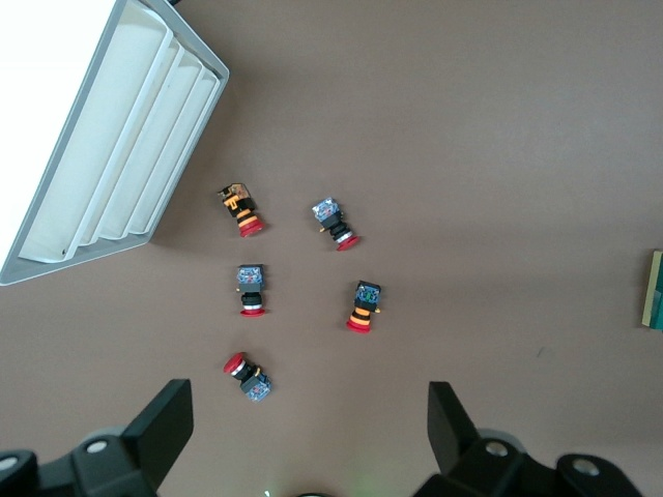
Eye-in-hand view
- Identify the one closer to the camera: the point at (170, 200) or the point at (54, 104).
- The point at (54, 104)
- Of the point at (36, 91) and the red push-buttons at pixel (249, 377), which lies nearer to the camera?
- The point at (36, 91)
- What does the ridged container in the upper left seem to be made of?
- It seems to be made of plastic, with a grey rim and a whitish inside.
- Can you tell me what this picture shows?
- Five small parts with red ends, some with blue and others with orange or black sections, lie scattered on a plain brownish-grey surface, with a grey-rimmed ridged container at the upper left, part of a green object at the right edge and dark gripper fingers at the bottom.
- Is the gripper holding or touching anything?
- No, its dark fingers are open and not touching any of the objects.
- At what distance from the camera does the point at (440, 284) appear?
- Roughly 63.1 centimeters
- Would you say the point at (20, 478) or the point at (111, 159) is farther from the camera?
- The point at (111, 159)
